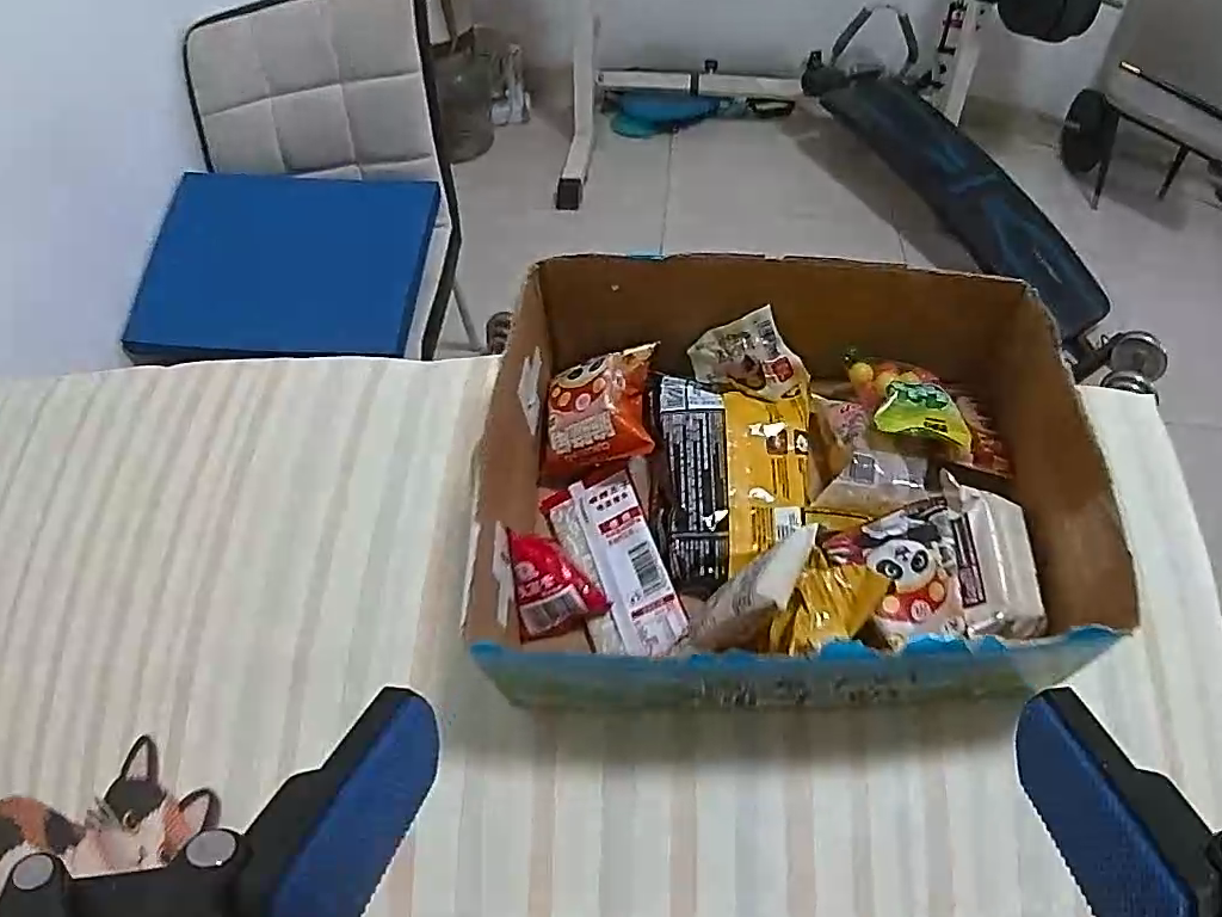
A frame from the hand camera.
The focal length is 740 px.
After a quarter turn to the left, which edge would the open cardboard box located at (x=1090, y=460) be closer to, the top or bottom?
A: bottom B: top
B
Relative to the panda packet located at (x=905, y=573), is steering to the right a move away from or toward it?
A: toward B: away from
A
